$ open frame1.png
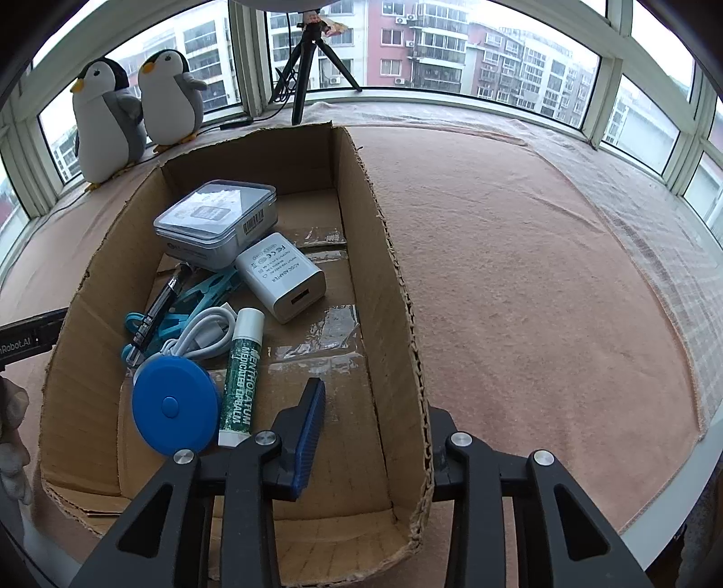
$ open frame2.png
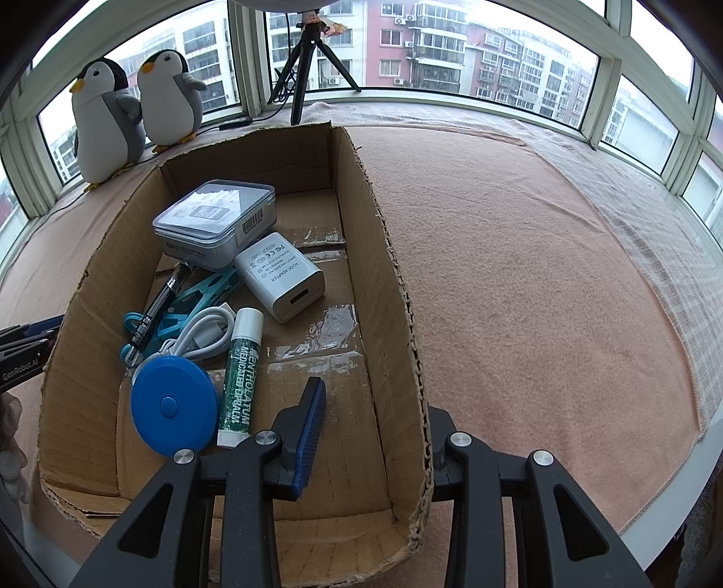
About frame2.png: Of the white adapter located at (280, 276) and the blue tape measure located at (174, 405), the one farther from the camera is the white adapter.
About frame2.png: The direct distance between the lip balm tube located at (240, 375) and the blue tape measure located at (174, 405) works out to 3.7cm.
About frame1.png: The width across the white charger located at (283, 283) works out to 3.6cm.
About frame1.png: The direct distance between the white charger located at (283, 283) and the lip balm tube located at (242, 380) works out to 5.5cm.
